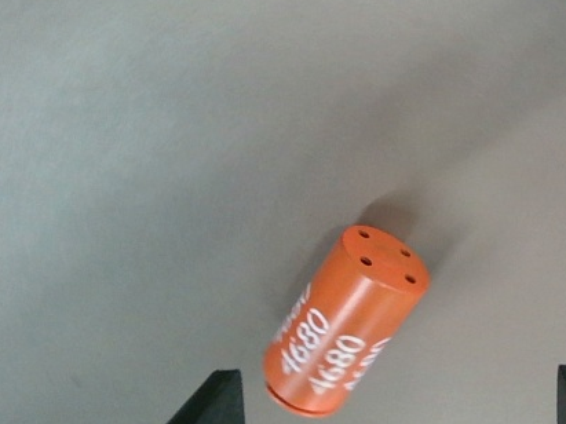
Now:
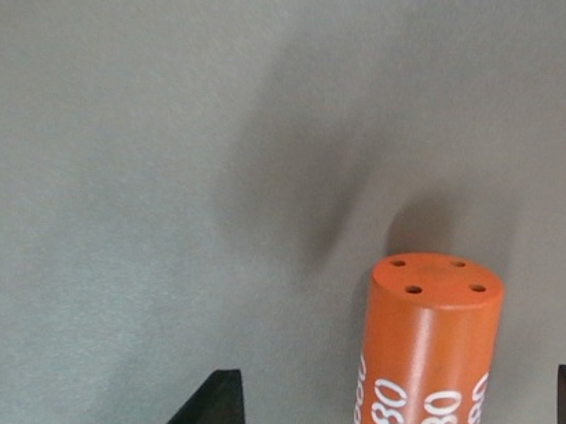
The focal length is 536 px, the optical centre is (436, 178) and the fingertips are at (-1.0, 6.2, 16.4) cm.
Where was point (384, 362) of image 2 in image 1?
[323, 299]
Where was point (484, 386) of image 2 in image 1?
[383, 345]
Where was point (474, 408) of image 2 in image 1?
[369, 356]
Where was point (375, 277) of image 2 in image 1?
[343, 238]
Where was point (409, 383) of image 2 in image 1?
[333, 321]
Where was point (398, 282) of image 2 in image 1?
[358, 250]
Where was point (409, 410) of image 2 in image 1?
[325, 339]
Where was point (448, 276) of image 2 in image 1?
[394, 260]
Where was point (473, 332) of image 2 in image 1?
[392, 308]
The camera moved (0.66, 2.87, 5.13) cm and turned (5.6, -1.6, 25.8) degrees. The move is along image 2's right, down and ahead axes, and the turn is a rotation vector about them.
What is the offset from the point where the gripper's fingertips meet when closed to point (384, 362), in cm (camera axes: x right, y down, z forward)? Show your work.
Same point in image 1: (323, 299)
Lens distortion: small
Without the rotation = (323, 299) rotated by (-5.6, 1.6, -25.8) degrees = (412, 388)
Shift in x = 412 - 384 = 28 px
Pixels from centre = 412 - 436 = -24 px
Depth = (focal length * move right - pixels from centre * move ahead) / shift = (536 * 0.66 - (-24) * 5.13) / 28 = (353.76 - (-123.12)) / 28 = 476.88 / 28 = 17.0 cm
Right of the camera = (x - centre x) * depth / focal length = (384 - 436) * 17.0 / 536 = -1.6 cm
Down from the camera = (y - centre y) * depth / focal length = (362 - 178) * 17.0 / 536 = 5.8 cm
Offset = (right, down, depth) - fingertips = (-1.6, 5.8, 17.0) - (-1.0, 6.2, 16.4) = (-0.6, -0.4, 0.6) cm
Between the fingers? maybe
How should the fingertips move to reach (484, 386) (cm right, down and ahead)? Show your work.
Same point in image 1: (383, 345)
Lens distortion: small, but the parallax is too slight for a reliable depth
Estimated depth: about 17.9 cm
Right of the camera = (x - centre x) * depth / focal length = (484 - 436) * 17.9 / 536 = 1.6 cm
Down from the camera = (y - centre y) * depth / focal length = (386 - 178) * 17.9 / 536 = 6.9 cm
Offset = (right, down, depth) - fingertips = (1.6, 6.9, 17.9) - (-1.0, 6.2, 16.4) = (2.6, 0.7, 1.5) cm
Between the fingers? maybe
